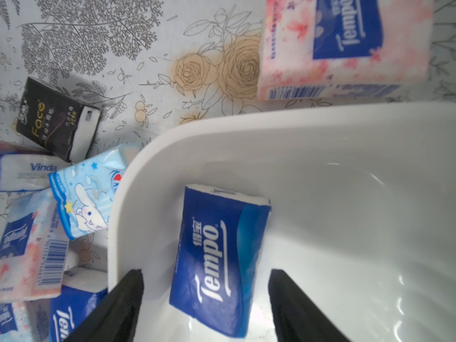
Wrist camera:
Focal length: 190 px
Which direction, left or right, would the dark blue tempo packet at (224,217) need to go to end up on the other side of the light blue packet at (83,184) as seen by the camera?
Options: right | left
left
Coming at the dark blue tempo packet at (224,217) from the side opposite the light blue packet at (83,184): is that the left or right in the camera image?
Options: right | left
right
